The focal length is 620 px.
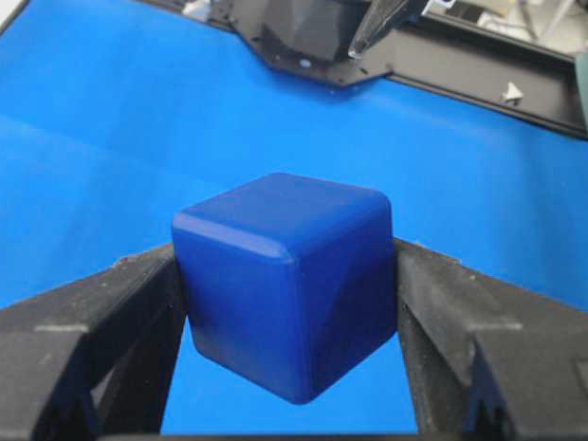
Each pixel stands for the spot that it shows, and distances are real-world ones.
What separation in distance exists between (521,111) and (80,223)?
541 mm

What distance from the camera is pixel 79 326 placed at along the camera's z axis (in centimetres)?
9.1

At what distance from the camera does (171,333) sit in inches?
5.32

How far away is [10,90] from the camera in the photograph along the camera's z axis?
1.886ft

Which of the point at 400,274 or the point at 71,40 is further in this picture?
the point at 71,40

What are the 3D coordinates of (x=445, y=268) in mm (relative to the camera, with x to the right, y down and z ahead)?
(30, 10, 123)

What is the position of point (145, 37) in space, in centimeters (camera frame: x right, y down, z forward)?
(-16.2, -20.0, 67.4)

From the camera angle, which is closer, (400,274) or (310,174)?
(400,274)

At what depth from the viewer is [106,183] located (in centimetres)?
53.6

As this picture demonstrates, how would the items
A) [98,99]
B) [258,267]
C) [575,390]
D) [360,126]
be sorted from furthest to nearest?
[360,126] → [98,99] → [258,267] → [575,390]

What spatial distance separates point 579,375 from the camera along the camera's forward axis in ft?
0.258

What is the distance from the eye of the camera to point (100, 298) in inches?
4.10

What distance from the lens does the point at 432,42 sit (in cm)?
82.7

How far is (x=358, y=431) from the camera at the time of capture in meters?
0.452

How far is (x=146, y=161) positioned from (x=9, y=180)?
0.382 ft

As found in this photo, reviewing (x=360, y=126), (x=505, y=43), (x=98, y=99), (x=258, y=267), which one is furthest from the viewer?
(x=505, y=43)

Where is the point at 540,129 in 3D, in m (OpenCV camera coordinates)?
(0.302, -0.112, 0.760)

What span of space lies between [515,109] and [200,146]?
1.328ft

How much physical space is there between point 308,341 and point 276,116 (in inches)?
21.63

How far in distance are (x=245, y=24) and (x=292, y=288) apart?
0.652 meters

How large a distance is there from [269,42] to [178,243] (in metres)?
0.606

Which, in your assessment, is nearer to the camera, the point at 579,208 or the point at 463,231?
the point at 463,231

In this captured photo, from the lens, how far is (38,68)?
60.2 centimetres
